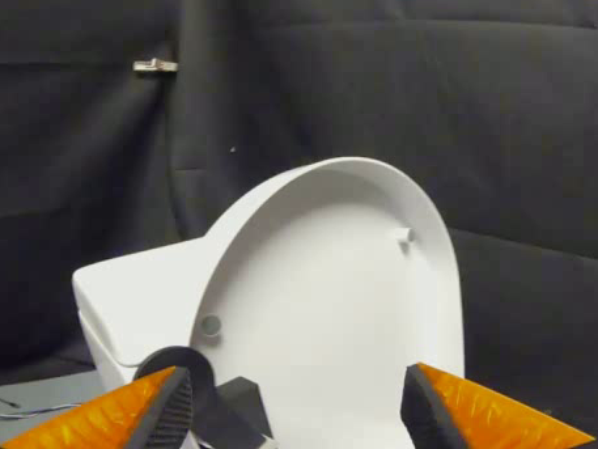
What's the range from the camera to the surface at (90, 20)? 841mm
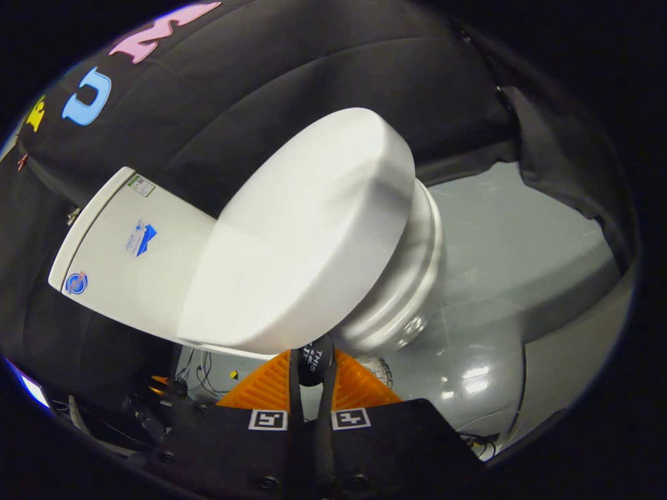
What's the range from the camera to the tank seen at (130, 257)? 317mm
